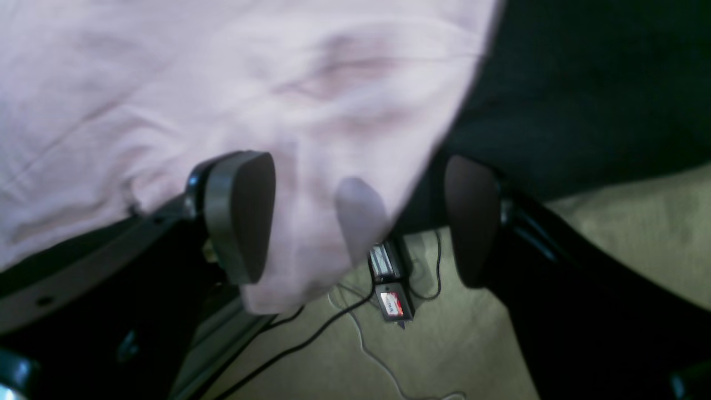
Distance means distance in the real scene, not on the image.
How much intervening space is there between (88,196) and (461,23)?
319 mm

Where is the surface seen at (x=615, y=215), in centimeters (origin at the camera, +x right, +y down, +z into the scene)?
(58.7, 3.5, 68.3)

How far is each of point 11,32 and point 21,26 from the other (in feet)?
0.05

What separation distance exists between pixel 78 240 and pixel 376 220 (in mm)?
286

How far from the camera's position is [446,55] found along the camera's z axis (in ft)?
0.48

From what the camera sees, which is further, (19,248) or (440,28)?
(19,248)

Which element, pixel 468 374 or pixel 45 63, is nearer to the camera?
pixel 45 63

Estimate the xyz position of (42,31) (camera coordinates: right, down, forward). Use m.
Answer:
(-0.255, -0.137, 0.242)

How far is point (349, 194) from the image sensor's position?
0.593 feet

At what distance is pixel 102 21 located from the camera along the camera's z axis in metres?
0.22

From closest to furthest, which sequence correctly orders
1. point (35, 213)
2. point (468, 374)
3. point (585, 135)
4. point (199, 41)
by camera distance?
1. point (585, 135)
2. point (199, 41)
3. point (35, 213)
4. point (468, 374)

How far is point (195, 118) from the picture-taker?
21.1cm

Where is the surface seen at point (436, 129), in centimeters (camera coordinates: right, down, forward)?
(4.1, -3.6, 15.6)

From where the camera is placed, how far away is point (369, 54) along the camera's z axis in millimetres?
157

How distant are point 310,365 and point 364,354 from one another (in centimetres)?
23.1

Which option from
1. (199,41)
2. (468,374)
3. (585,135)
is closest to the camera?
(585,135)

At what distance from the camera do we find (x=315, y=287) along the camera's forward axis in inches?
8.08

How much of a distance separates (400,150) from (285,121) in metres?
0.07

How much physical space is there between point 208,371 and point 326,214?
310 millimetres

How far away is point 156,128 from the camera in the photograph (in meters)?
0.23

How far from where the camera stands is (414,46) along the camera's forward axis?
0.15 meters

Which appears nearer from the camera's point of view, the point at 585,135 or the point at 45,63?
the point at 585,135

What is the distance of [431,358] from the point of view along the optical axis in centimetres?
94.9
